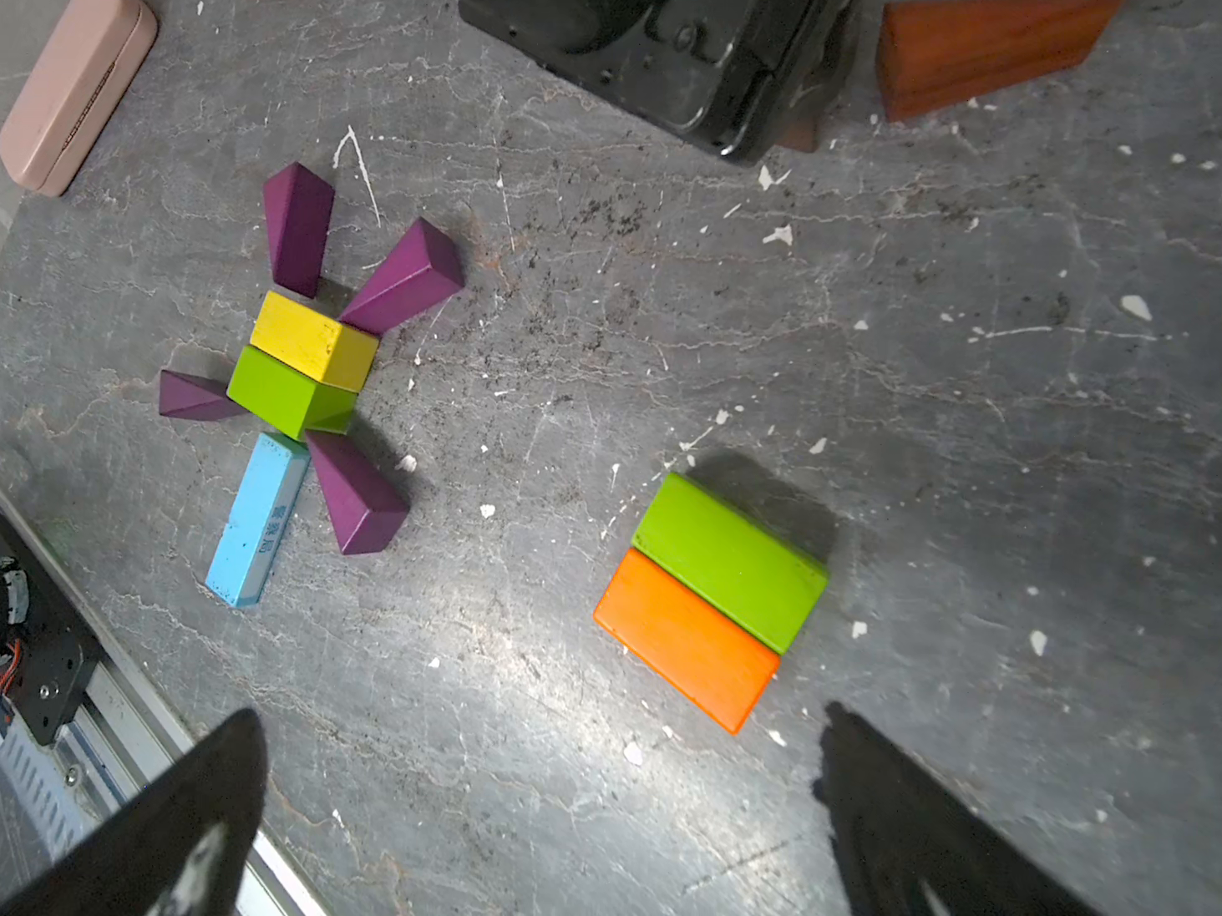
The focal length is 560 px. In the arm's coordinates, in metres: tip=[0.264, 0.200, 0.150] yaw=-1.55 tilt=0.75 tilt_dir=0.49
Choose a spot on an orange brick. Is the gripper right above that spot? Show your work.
Orange brick: pixel (683, 639)
Spot straight below the gripper: (679, 632)
Gap right in the picture: about 0.001 m
Gap up in the picture: about -0.002 m
Picture right, in the arm's axes = (cos(yaw), sin(yaw)) = (cos(-1.55), sin(-1.55)) = (0.021, -1.000)
Picture up, in the arm's axes = (-sin(yaw), cos(yaw)) = (1.000, 0.021)
Move = gap right * picture right + gap up * picture up = 0.001 * (0.021, -1.000) + (-0.002) * (1.000, 0.021) = (-0.002, -0.001) m
Goal = tip + move = (0.264, 0.200) + (-0.002, -0.001) = (0.262, 0.199) m
Distance to move = sqrt((-0.002)^2 + (-0.001)^2) = 0.002 m
Lined up (within 0.02 m)? 0.002 < 0.02, so yes
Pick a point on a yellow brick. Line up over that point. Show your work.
Yellow brick: pixel (313, 342)
Spot straight below the gripper: (679, 632)
Gap right in the picture: about -0.178 m
Gap up in the picture: about 0.117 m
Picture right, in the arm's axes = (cos(yaw), sin(yaw)) = (cos(-1.55), sin(-1.55)) = (0.021, -1.000)
Picture up, in the arm's axes = (-sin(yaw), cos(yaw)) = (1.000, 0.021)
Move = gap right * picture right + gap up * picture up = -0.178 * (0.021, -1.000) + 0.117 * (1.000, 0.021) = (0.113, 0.180) m
Goal = tip + move = (0.264, 0.200) + (0.113, 0.180) = (0.377, 0.380) m
Distance to move = sqrt(0.113^2 + 0.180^2) = 0.213 m
Lined up before moving (within 0.02 m)? 0.213 >= 0.02, so no
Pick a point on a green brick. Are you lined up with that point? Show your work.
Green brick: pixel (289, 392)
Spot straight below the gripper: (679, 632)
Gap right in the picture: about -0.191 m
Gap up in the picture: about 0.094 m
Picture right, in the arm's axes = (cos(yaw), sin(yaw)) = (cos(-1.55), sin(-1.55)) = (0.021, -1.000)
Picture up, in the arm's axes = (-sin(yaw), cos(yaw)) = (1.000, 0.021)
Move = gap right * picture right + gap up * picture up = -0.191 * (0.021, -1.000) + 0.094 * (1.000, 0.021) = (0.090, 0.193) m
Goal = tip + move = (0.264, 0.200) + (0.090, 0.193) = (0.354, 0.393) m
Distance to move = sqrt(0.090^2 + 0.193^2) = 0.213 m
Lined up (within 0.02 m)? 0.213 >= 0.02, so no
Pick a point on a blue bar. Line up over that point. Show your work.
Blue bar: pixel (260, 520)
Spot straight below the gripper: (679, 632)
Gap right in the picture: about -0.224 m
Gap up in the picture: about 0.036 m
Picture right, in the arm's axes = (cos(yaw), sin(yaw)) = (cos(-1.55), sin(-1.55)) = (0.021, -1.000)
Picture up, in the arm's axes = (-sin(yaw), cos(yaw)) = (1.000, 0.021)
Move = gap right * picture right + gap up * picture up = -0.224 * (0.021, -1.000) + 0.036 * (1.000, 0.021) = (0.031, 0.225) m
Goal = tip + move = (0.264, 0.200) + (0.031, 0.225) = (0.295, 0.425) m
Distance to move = sqrt(0.031^2 + 0.225^2) = 0.227 m
Lined up before moving (within 0.02 m)? 0.227 >= 0.02, so no
